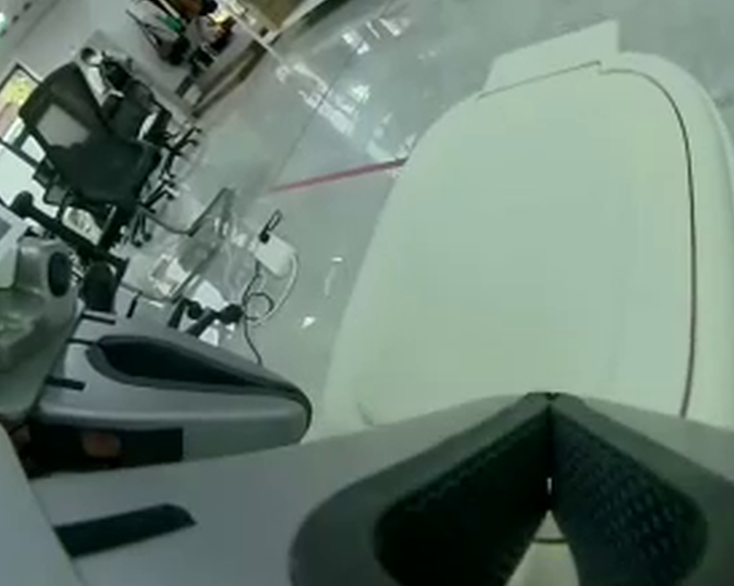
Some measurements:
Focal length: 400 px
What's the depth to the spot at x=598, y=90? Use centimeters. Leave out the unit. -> 17.7
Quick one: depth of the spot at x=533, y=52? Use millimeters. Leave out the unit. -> 231
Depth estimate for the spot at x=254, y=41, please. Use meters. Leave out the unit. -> 4.219
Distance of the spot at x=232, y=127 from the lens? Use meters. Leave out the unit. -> 3.082
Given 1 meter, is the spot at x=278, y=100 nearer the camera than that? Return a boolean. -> False
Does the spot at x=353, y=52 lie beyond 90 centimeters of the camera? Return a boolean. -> True
